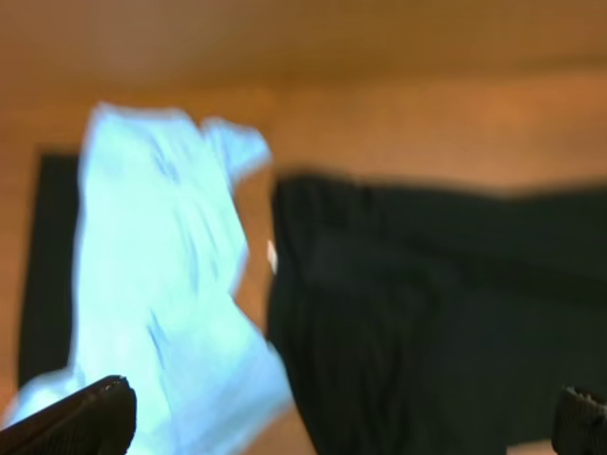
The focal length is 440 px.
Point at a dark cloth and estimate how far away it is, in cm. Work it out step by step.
Location: (48, 300)
Edges: (42, 373), (60, 155)
Apparent span = sqrt((60 - 42)^2 + (373 - 155)^2) = 219 px
Real span ≈ 27.1 cm
Depth = focal length * real span / apparent span = 440 * 27.1 / 219 = 54.4 cm
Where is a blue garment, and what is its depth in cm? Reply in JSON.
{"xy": [164, 333], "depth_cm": 48.9}
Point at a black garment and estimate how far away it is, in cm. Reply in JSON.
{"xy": [461, 303], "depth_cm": 50.9}
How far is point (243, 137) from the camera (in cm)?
56.4
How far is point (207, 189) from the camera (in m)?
0.530
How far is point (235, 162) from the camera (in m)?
0.560
